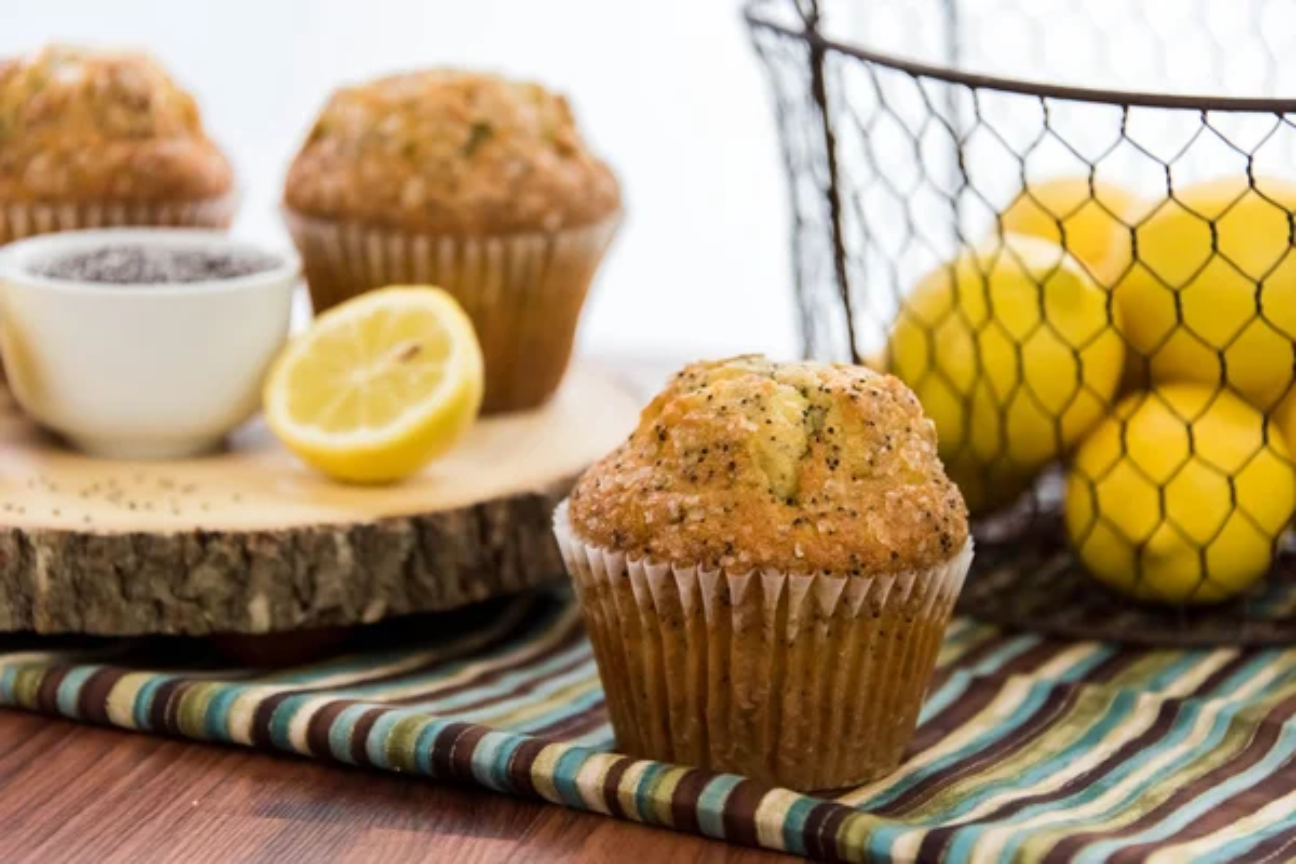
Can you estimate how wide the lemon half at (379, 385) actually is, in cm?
5.2 cm
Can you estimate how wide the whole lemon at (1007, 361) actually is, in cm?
6.4 cm
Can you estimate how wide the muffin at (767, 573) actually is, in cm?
8.0 cm
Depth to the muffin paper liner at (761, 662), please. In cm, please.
56.2 cm
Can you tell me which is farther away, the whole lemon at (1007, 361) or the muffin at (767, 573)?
The whole lemon
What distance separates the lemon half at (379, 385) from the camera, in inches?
26.1 in
